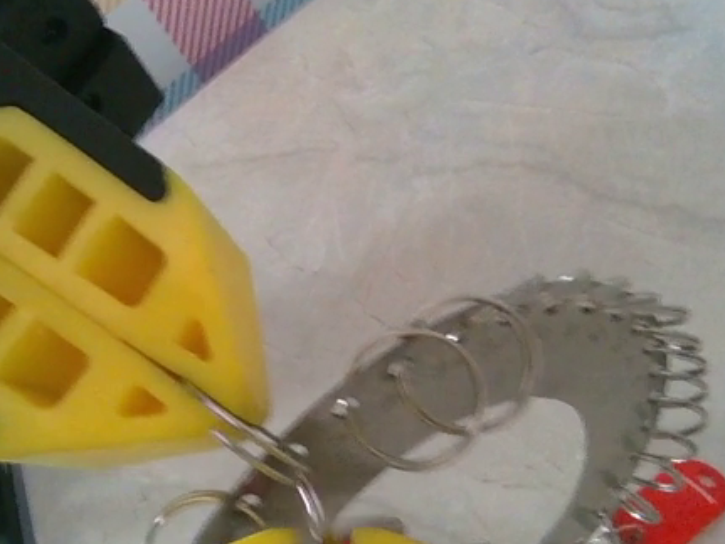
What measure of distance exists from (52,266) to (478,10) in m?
0.450

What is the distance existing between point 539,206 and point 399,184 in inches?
3.59

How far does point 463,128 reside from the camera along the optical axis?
0.415m

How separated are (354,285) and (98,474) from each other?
18.4 cm

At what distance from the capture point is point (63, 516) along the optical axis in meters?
0.358

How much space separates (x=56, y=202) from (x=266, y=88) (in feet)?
1.556

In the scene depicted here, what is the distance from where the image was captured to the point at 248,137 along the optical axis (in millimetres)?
516

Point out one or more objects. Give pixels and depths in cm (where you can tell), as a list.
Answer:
- table (660, 112): 35.7 cm
- keyring (677, 388)

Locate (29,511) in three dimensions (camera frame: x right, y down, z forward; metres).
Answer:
(-0.199, 0.142, 0.372)

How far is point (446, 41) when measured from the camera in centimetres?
47.7

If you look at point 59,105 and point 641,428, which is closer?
point 59,105

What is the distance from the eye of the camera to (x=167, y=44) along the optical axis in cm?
64.6

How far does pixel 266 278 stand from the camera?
407 millimetres

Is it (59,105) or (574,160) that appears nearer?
(59,105)

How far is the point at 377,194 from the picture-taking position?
41.1cm

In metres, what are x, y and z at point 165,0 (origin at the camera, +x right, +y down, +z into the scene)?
(-0.187, -0.256, 0.627)

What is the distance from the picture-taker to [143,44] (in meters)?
0.635

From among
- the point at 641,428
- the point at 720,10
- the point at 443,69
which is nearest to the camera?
the point at 641,428
